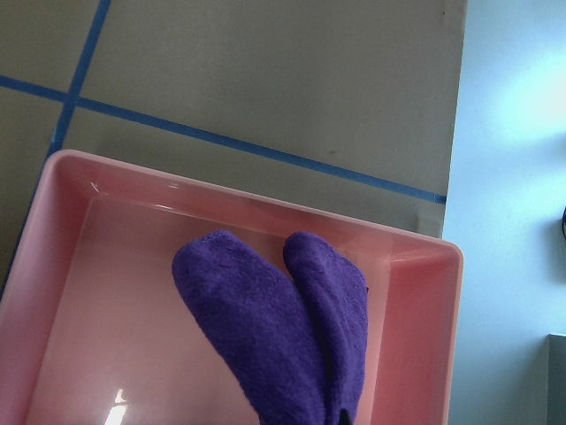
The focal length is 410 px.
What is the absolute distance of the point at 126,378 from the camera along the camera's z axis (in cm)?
35.6

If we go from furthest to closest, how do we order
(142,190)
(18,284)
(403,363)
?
(403,363)
(142,190)
(18,284)

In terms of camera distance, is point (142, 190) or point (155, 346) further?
point (155, 346)

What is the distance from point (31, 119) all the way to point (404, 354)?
409 mm

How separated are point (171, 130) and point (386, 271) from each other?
26.4 cm

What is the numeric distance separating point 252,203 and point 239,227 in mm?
87

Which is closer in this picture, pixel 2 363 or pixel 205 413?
pixel 2 363

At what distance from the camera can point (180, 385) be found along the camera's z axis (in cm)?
36.6

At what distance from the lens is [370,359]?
1.368 ft

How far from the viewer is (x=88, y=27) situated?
398 mm

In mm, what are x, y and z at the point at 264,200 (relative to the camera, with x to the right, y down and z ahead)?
(-14, -8, 306)

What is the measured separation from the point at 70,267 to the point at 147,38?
0.769 ft

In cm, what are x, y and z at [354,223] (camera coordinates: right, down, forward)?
(5.6, 1.0, 32.7)

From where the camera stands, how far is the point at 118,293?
1.197ft

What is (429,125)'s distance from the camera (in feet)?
1.570

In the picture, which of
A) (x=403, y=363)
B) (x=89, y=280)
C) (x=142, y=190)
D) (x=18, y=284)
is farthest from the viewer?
(x=403, y=363)

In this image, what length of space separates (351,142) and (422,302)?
0.182m

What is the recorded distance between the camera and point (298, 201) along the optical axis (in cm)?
42.5

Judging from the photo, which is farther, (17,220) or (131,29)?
(131,29)

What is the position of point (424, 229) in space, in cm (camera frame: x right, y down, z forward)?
(15.7, 2.1, 45.6)

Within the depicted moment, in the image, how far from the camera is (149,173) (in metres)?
0.290

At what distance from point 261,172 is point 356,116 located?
12.9 cm

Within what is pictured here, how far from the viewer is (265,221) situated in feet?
1.205
